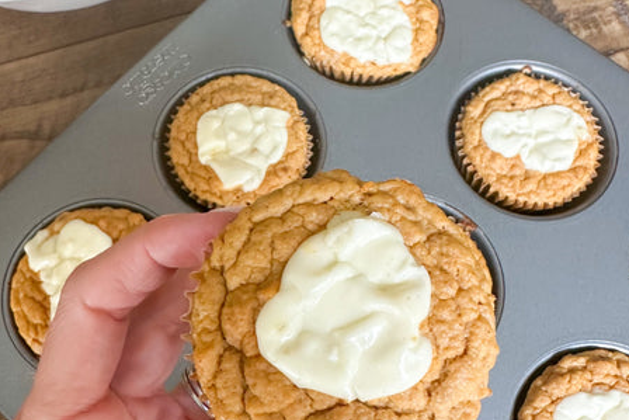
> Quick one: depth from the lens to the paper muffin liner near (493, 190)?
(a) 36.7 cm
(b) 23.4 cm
a
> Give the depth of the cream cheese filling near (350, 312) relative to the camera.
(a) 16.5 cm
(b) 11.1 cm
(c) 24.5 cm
c
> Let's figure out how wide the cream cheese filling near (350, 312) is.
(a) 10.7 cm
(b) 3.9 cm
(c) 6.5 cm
b
